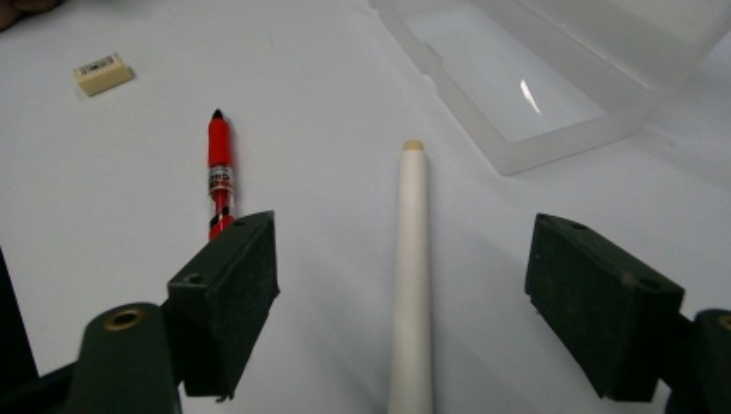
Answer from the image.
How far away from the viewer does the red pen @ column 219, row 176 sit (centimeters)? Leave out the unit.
18

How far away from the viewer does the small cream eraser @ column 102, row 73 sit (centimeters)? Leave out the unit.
26

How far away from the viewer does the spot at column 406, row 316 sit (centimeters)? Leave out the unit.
13

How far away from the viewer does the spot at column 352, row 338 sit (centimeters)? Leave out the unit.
13

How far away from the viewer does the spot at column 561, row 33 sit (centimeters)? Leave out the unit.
24

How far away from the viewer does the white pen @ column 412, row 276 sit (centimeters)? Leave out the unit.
14

